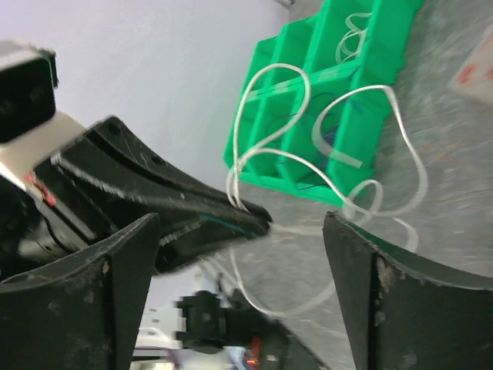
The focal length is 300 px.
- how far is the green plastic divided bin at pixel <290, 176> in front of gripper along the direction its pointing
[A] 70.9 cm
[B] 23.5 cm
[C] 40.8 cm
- [B] 23.5 cm
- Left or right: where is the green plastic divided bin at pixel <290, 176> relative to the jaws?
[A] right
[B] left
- [A] right
